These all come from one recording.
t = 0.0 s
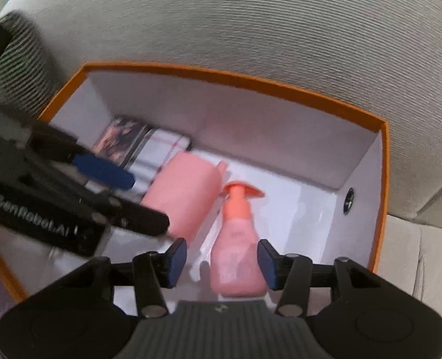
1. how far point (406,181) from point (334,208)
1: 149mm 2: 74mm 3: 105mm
2
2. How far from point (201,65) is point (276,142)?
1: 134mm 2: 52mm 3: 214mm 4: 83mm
4
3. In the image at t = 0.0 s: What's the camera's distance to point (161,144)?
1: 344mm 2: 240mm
2
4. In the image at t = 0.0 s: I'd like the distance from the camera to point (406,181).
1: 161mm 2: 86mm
1
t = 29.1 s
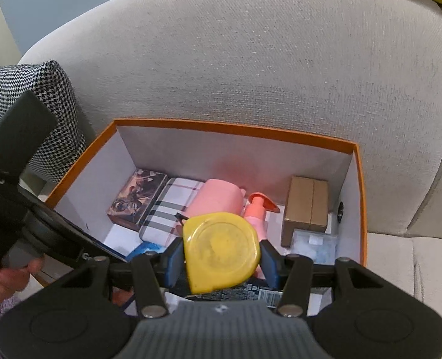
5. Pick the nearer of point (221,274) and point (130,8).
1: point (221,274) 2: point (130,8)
1
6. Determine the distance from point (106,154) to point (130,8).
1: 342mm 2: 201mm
2
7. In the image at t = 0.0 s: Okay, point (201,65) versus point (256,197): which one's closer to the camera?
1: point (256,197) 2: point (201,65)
2
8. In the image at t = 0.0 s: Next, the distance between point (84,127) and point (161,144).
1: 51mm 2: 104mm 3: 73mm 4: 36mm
2
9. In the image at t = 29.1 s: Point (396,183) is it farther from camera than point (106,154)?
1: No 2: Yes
1
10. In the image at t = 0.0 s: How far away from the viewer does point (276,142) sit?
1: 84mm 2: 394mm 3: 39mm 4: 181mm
4
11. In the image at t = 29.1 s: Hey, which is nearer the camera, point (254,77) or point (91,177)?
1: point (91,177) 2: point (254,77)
2
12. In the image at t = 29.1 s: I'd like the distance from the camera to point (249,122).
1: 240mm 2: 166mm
1
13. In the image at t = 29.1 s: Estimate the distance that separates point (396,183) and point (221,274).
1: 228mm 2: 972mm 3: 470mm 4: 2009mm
1
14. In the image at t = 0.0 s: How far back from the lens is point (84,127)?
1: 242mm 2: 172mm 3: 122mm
1
